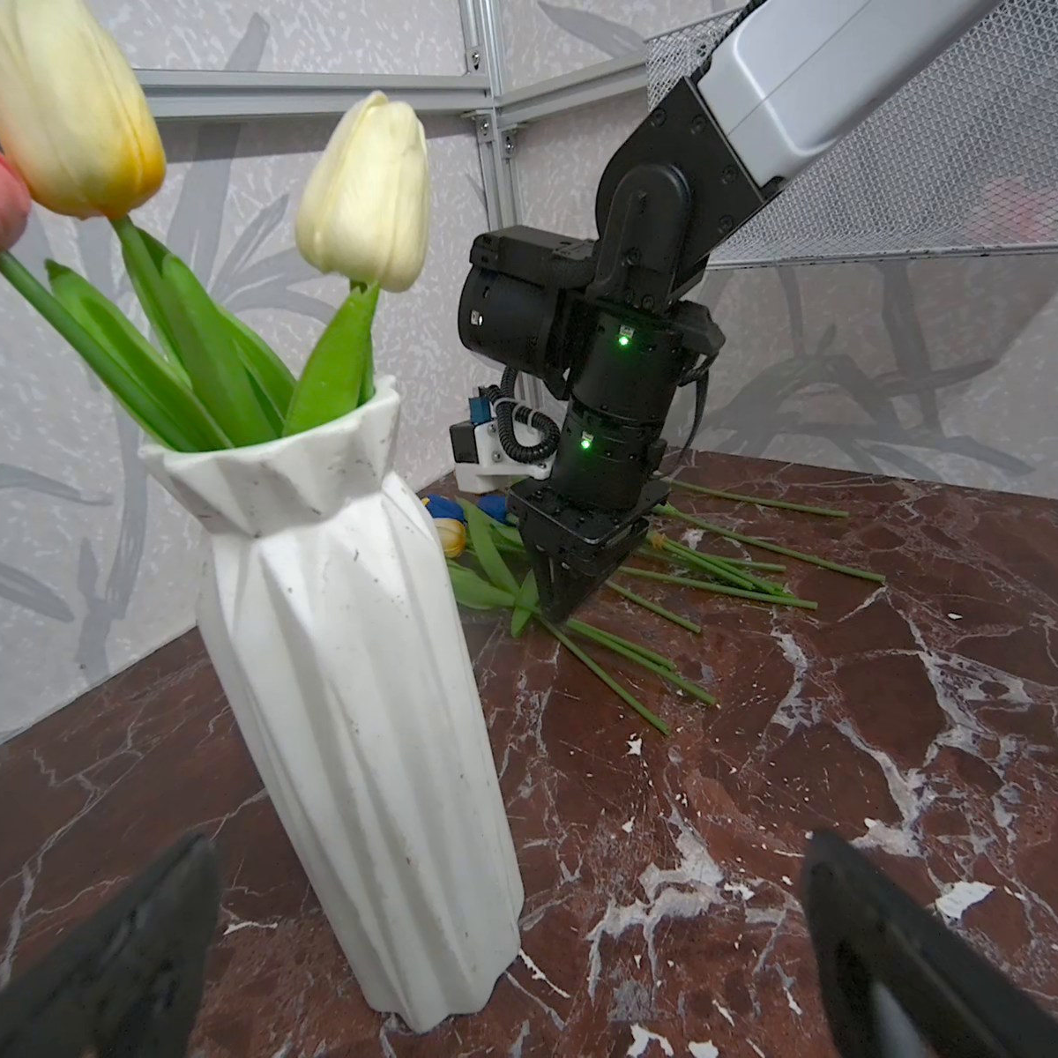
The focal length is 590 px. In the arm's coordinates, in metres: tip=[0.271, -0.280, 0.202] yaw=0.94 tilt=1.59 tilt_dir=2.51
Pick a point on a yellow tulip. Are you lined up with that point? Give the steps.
Yellow tulip: at (68, 104)
Going straight down, the gripper lands: below the picture
Error right in the picture ≈ -0.076 m
Error up in the picture ≈ 0.093 m
Picture right, in the arm's axes = (cos(yaw), sin(yaw)) = (cos(0.94), sin(0.94)) = (0.590, 0.808)
Picture up, in the arm's axes = (-sin(yaw), cos(yaw)) = (-0.808, 0.590)
Move = error right * picture right + error up * picture up = -0.076 * (0.590, 0.808) + 0.093 * (-0.808, 0.590) = (-0.120, -0.007) m
New position = tip + move = (0.271, -0.280) + (-0.120, -0.007) = (0.151, -0.287) m
Length of the move = sqrt((-0.120)^2 + (-0.007)^2) = 0.120 m
Lined up (within 0.02 m)? 0.120 >= 0.02, so no
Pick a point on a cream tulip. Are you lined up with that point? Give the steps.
Cream tulip: at (362, 218)
Going straight down, the gripper lands: below the picture
Error right in the picture ≈ -0.019 m
Error up in the picture ≈ 0.096 m
Picture right, in the arm's axes = (cos(yaw), sin(yaw)) = (cos(0.94), sin(0.94)) = (0.590, 0.808)
Picture up, in the arm's axes = (-sin(yaw), cos(yaw)) = (-0.808, 0.590)
Move = error right * picture right + error up * picture up = -0.019 * (0.590, 0.808) + 0.096 * (-0.808, 0.590) = (-0.089, 0.041) m
New position = tip + move = (0.271, -0.280) + (-0.089, 0.041) = (0.182, -0.239) m
Length of the move = sqrt((-0.089)^2 + 0.041^2) = 0.098 m
Lined up (within 0.02 m)? 0.098 >= 0.02, so no
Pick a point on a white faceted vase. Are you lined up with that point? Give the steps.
White faceted vase: at (332, 633)
Going straight down, the gripper lands: below the picture
Error right in the picture ≈ -0.048 m
Error up in the picture ≈ 0.075 m
Picture right, in the arm's axes = (cos(yaw), sin(yaw)) = (cos(0.94), sin(0.94)) = (0.590, 0.808)
Picture up, in the arm's axes = (-sin(yaw), cos(yaw)) = (-0.808, 0.590)
Move = error right * picture right + error up * picture up = -0.048 * (0.590, 0.808) + 0.075 * (-0.808, 0.590) = (-0.089, 0.005) m
New position = tip + move = (0.271, -0.280) + (-0.089, 0.005) = (0.182, -0.275) m
Length of the move = sqrt((-0.089)^2 + 0.005^2) = 0.089 m
Lined up (within 0.02 m)? 0.089 >= 0.02, so no
